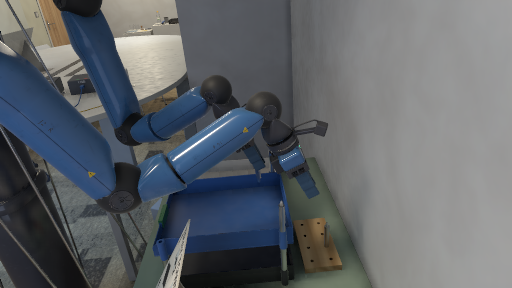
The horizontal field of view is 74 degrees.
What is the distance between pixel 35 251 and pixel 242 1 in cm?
136.4

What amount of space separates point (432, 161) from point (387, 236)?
0.855 feet

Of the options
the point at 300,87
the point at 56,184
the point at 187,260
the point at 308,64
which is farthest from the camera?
the point at 56,184

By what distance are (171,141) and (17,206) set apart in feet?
9.229

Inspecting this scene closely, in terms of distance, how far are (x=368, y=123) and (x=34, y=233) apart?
835 mm

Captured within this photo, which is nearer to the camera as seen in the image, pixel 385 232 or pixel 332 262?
pixel 385 232

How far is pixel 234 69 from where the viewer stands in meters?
1.818

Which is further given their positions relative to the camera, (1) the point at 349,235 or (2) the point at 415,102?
(1) the point at 349,235

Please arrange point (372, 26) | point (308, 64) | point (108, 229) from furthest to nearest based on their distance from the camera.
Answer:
1. point (108, 229)
2. point (308, 64)
3. point (372, 26)

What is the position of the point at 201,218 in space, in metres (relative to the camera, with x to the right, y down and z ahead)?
(-0.146, 0.200, 0.910)

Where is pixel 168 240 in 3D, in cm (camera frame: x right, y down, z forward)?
(-20.1, 22.2, 78.1)

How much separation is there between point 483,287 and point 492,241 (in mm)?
67

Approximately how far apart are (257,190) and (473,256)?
64.2 cm

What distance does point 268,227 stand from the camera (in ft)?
2.814

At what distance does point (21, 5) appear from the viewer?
16.171 feet

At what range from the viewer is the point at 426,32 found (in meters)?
0.485

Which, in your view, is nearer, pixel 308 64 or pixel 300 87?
pixel 308 64

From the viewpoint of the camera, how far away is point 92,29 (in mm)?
841

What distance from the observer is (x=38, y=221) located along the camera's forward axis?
84.0 centimetres

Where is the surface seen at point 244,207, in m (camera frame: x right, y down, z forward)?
(-0.032, 0.176, 0.939)

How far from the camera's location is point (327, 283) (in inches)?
33.13

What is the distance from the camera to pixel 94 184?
1.900 feet

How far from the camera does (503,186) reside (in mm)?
363
